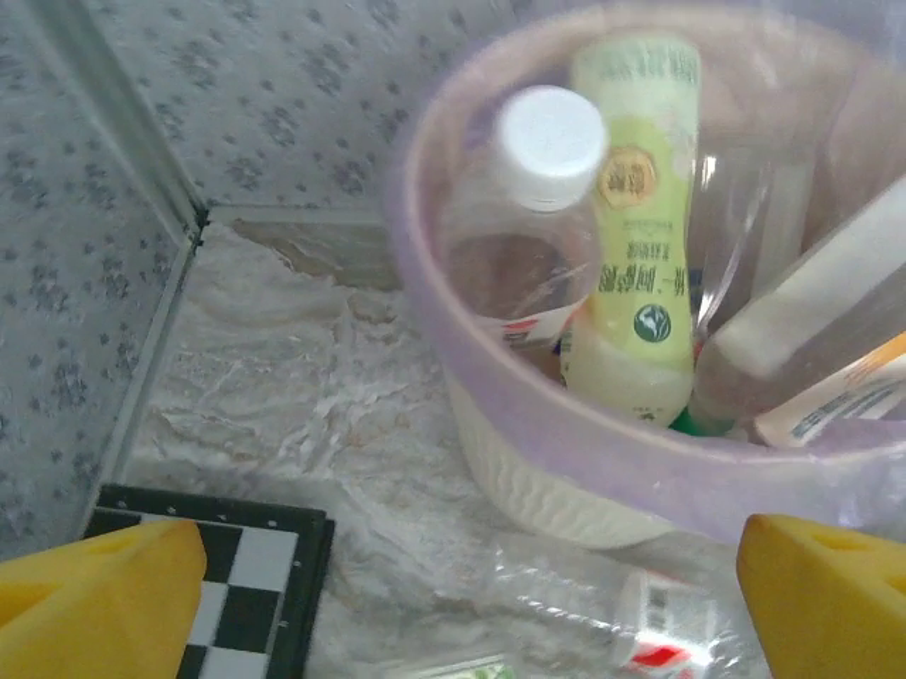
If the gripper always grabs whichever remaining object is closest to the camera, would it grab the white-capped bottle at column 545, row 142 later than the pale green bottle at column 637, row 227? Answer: no
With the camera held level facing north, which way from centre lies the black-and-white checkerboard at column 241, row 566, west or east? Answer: west
